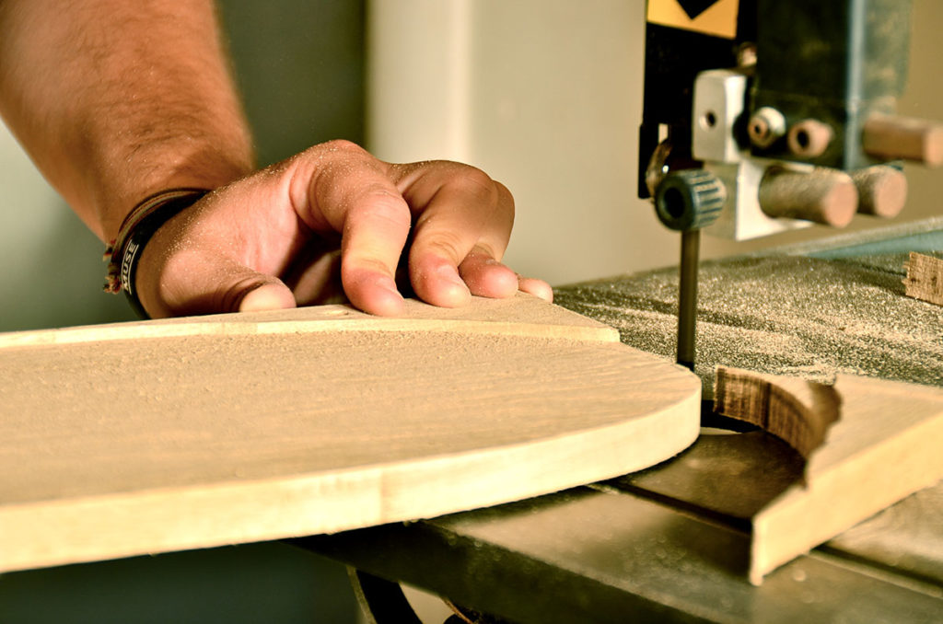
the depth at the black bracelet?
about 0.47 m

